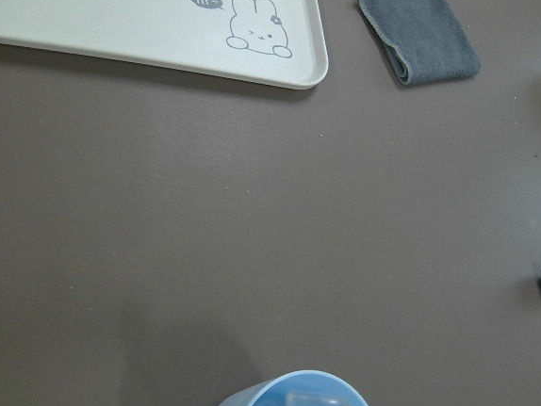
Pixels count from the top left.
Range to pixel (x=236, y=249)? Give it in inches. Round it. Answer in a sentence. From where the picture was taken, pixel (x=236, y=249) is about 12 inches away.
what is distance of pixel (x=72, y=104) to the camera
Give it in inches. Round it. Answer in a sentence. Relative to the camera, pixel (x=72, y=104) sits at a depth of 12 inches.
Depth check: which is nearer the camera, pixel (x=251, y=152) or pixel (x=122, y=194)? Answer in a sentence. Between pixel (x=251, y=152) and pixel (x=122, y=194), the one closer to the camera is pixel (x=122, y=194).
Kindly provide the distance between pixel (x=236, y=249) and pixel (x=303, y=352). Give it in inches. Round it. Answer in a sentence. The actual distance between pixel (x=236, y=249) and pixel (x=303, y=352) is close to 3 inches.
Depth-wise, pixel (x=303, y=352) or pixel (x=230, y=105): which comes first? Answer in a sentence. When pixel (x=303, y=352) and pixel (x=230, y=105) are compared by distance to the camera, the closer is pixel (x=303, y=352).
what depth is pixel (x=223, y=206) at
Give it in inches. Round it. Answer in a sentence. The distance from the camera to pixel (x=223, y=206) comes out to 12 inches.
Distance, pixel (x=72, y=104) to pixel (x=223, y=206)? Give it in inches. Round it. Answer in a sentence. The direct distance between pixel (x=72, y=104) and pixel (x=223, y=206) works out to 5 inches.
